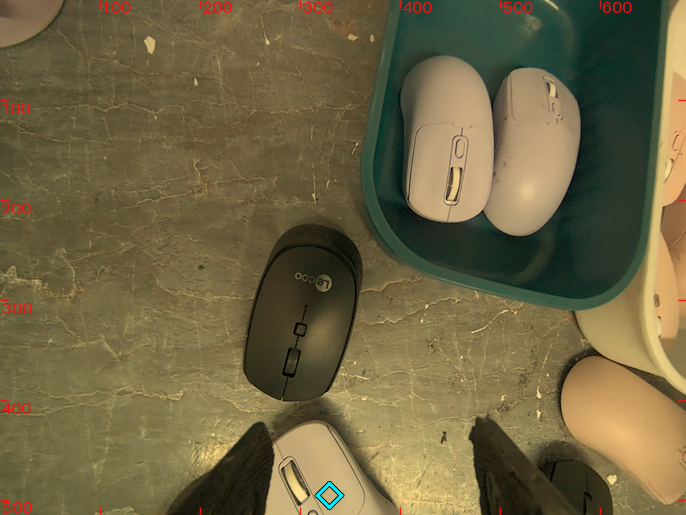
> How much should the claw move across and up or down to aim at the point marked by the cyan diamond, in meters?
Translate 0.023 m to the left and 0.088 m down.
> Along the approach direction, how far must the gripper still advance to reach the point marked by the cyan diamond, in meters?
0.035 m more.
